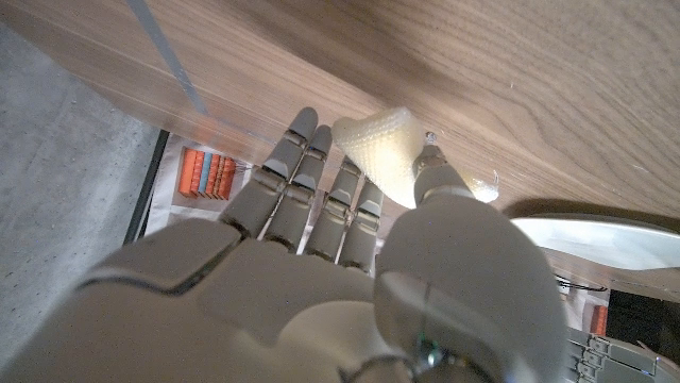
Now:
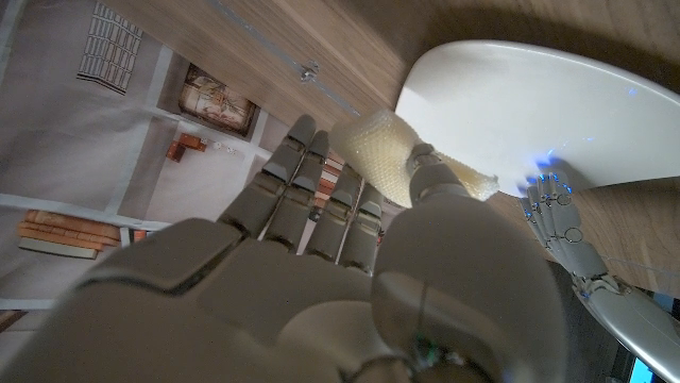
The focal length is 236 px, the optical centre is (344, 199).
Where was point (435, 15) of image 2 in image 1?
[529, 198]
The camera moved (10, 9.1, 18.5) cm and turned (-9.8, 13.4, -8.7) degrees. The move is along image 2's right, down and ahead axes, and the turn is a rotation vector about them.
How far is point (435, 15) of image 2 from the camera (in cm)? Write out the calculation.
In image 1: (529, 198)
Lens distortion: small, but non-square pixels can throw off triangulation
Depth by eye ≈ 16.2 cm
